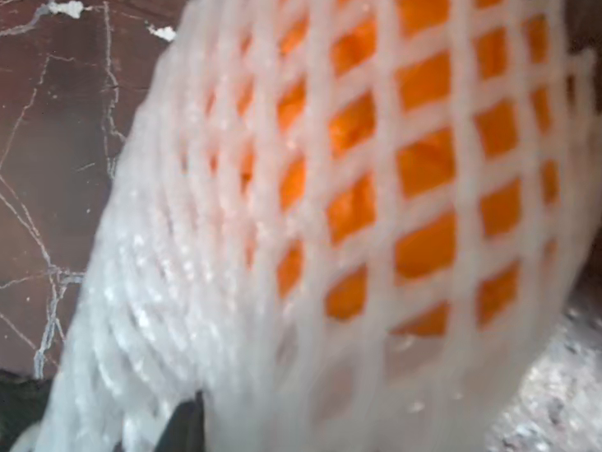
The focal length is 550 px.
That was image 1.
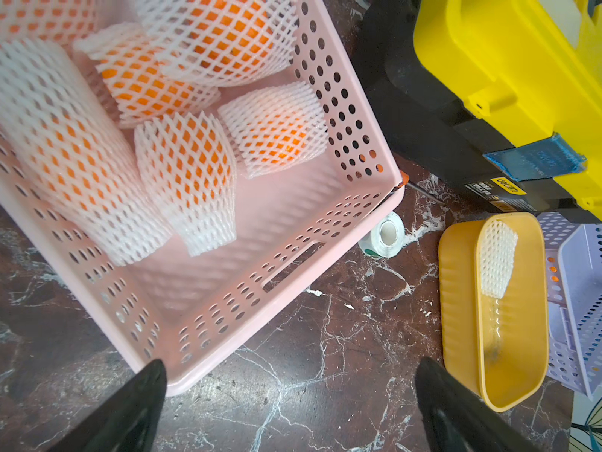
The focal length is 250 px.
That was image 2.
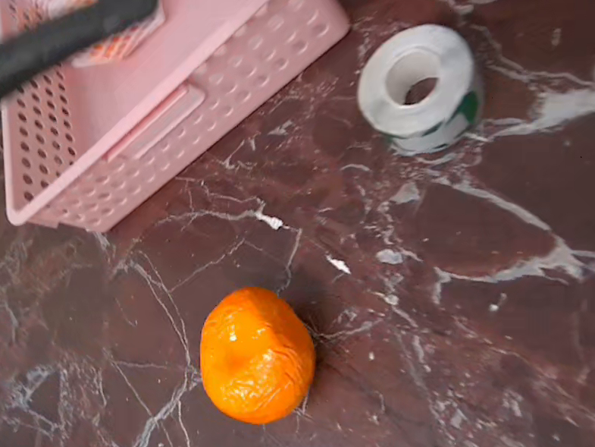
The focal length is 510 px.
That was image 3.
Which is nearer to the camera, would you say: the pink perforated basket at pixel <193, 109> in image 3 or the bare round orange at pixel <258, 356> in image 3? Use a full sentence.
Between the pink perforated basket at pixel <193, 109> in image 3 and the bare round orange at pixel <258, 356> in image 3, the one more in the foreground is the bare round orange.
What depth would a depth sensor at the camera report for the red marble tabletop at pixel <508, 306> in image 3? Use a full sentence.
Measured from the camera, the red marble tabletop at pixel <508, 306> in image 3 is 9.8 in away.
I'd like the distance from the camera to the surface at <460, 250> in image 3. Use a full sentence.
The surface at <460, 250> in image 3 is at a depth of 10.4 in.
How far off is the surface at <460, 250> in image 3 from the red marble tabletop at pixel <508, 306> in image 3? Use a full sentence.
From the red marble tabletop at pixel <508, 306> in image 3 to the surface at <460, 250> in image 3 it is 1.2 in.
